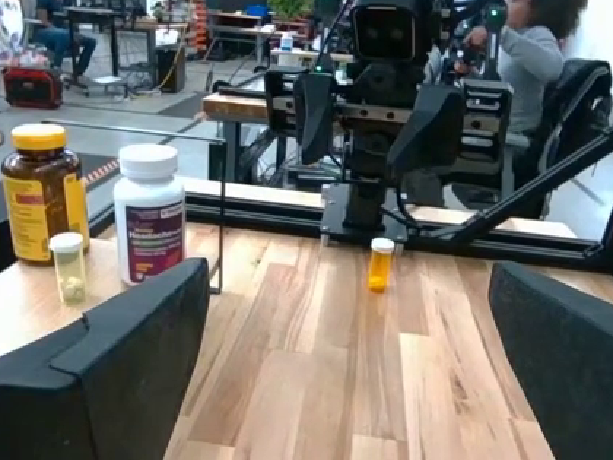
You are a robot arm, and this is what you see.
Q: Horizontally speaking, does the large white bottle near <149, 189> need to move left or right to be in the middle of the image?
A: right
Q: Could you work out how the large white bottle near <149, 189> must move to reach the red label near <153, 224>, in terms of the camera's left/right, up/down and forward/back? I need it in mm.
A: right by 3 mm, down by 32 mm, forward by 4 mm
